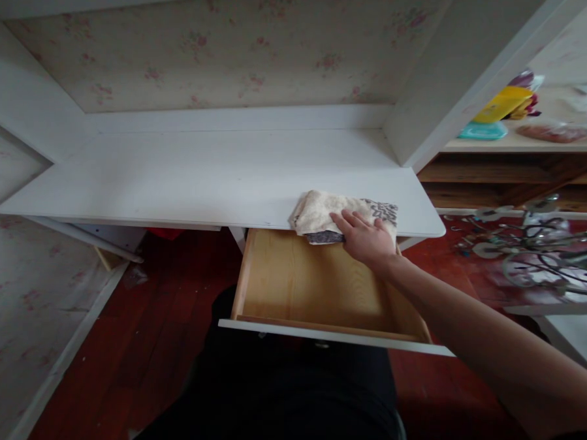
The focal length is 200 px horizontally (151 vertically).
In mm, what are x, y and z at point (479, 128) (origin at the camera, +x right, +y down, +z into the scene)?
(756, -509, 1033)

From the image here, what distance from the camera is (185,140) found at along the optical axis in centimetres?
70.3

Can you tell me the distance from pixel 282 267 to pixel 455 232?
1.399 m

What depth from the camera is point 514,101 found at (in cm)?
98.7

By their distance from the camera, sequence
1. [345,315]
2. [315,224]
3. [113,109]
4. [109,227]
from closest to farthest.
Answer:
[315,224], [345,315], [113,109], [109,227]

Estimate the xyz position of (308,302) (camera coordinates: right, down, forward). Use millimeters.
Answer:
(32, 279, 533)

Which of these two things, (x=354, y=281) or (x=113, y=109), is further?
(x=113, y=109)

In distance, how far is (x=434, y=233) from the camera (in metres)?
0.526

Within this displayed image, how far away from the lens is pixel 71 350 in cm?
82.3

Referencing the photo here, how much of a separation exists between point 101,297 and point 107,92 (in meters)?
1.367

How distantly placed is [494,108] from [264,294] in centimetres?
125.0

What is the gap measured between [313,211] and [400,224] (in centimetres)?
23.0

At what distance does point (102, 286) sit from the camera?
0.988 m

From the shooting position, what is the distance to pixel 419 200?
584mm

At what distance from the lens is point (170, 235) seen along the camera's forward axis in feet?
3.931

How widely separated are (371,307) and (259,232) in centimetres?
39.3

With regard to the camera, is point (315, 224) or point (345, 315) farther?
point (345, 315)

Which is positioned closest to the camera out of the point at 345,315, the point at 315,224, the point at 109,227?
the point at 315,224

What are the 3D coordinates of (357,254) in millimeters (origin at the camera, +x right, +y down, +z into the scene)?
(110, 85, 403)

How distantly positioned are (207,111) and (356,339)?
0.976 metres

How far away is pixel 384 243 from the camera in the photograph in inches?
15.91

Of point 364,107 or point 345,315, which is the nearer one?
point 345,315

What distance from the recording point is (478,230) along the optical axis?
156.5 cm
